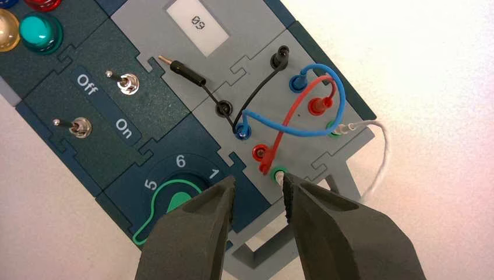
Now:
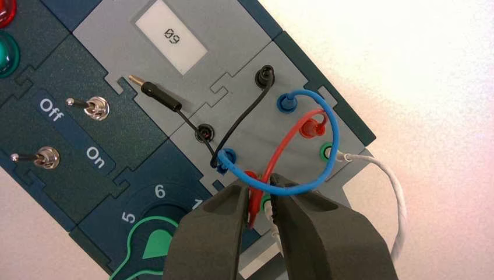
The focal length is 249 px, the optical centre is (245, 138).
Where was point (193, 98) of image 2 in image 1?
[214, 77]
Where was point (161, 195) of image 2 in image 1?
[181, 165]
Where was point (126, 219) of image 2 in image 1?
[148, 186]
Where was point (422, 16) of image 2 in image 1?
[419, 18]
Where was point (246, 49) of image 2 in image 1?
[263, 36]
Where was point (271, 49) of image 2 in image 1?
[285, 36]
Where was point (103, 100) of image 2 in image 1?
[135, 76]
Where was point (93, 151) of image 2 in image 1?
[122, 123]
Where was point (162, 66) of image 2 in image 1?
[188, 49]
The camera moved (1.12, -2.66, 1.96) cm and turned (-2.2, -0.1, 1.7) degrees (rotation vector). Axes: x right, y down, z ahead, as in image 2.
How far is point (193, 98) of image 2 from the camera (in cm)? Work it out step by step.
In image 1: (214, 77)
Lens distortion: small
With the camera's turn undone = (214, 77) rotated by (2.2, 0.1, -1.7) degrees = (212, 68)
Shift in y = 68 - 98 = -30 px
Pixels from centre = 68 - 138 = -70 px
Depth = (focal length * move down - pixels from centre * move ahead) / shift = (249 * (-2.66) - (-70) * 1.96) / (-30) = (-662.34 - (-137.2)) / (-30) = -525.14 / (-30) = 17.5 cm
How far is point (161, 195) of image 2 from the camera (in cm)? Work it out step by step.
In image 1: (181, 165)
Lens distortion: small
With the camera's turn undone = (181, 165) rotated by (2.2, 0.1, -1.7) degrees = (182, 157)
Shift in y = 157 - 195 = -38 px
Pixels from centre = 157 - 138 = 19 px
Depth = (focal length * move down - pixels from centre * move ahead) / shift = (249 * (-2.66) - 19 * 1.96) / (-38) = (-662.34 - 37.24) / (-38) = -699.58 / (-38) = 18.4 cm
